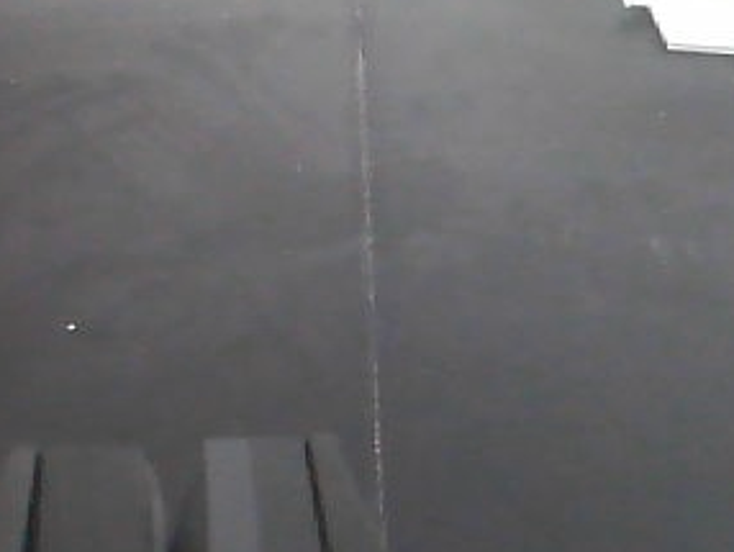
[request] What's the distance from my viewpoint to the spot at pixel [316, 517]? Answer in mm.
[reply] Approximately 100 mm
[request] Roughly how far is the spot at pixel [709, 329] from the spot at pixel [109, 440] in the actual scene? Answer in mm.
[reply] Approximately 193 mm
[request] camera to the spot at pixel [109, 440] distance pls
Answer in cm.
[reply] Approximately 34.2 cm
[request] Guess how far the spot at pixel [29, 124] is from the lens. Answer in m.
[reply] Approximately 0.483 m
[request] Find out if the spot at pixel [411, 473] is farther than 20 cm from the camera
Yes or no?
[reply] Yes
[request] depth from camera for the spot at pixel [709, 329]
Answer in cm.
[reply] Approximately 41.9 cm
